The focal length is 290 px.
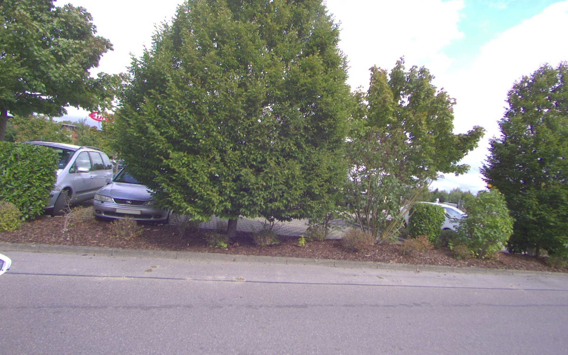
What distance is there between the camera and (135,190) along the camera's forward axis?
685cm

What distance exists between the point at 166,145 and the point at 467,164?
39.0 ft

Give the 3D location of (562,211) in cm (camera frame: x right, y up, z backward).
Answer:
(754, -67, -793)

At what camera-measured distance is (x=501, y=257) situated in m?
7.80

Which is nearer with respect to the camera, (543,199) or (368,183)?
(368,183)

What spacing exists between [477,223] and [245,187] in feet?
21.8

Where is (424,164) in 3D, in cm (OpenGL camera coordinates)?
(500, 72, -1050)

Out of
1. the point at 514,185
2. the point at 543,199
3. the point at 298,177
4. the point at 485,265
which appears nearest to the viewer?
the point at 298,177

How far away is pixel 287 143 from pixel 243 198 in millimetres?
1183

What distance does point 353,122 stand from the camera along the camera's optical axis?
6.79 metres

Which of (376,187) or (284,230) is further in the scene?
(284,230)

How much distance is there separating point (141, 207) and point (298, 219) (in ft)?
11.5

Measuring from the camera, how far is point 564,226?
779 cm

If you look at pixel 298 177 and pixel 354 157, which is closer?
pixel 298 177

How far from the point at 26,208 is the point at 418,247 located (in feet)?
26.4

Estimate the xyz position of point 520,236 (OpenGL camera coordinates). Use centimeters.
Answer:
(699, -147, -868)

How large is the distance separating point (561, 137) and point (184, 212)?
9.77 m

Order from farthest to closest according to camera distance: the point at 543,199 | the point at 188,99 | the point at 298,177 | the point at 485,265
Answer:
the point at 543,199, the point at 485,265, the point at 298,177, the point at 188,99

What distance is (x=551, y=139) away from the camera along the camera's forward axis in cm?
782

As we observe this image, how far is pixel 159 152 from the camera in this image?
4648mm

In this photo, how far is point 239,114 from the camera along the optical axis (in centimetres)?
472

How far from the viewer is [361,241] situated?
21.4 feet

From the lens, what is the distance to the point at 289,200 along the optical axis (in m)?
5.45
